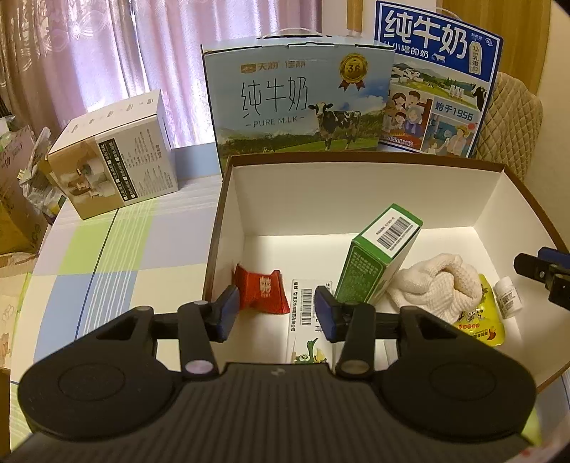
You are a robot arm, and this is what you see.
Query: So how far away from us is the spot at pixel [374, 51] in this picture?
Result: 30.0 cm
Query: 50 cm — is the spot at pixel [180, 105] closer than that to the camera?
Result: nope
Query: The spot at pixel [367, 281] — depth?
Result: 18.0 cm
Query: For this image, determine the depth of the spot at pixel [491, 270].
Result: 27.0 cm
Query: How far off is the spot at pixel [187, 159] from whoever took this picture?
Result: 45.3 cm
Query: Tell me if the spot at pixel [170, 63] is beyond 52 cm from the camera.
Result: yep
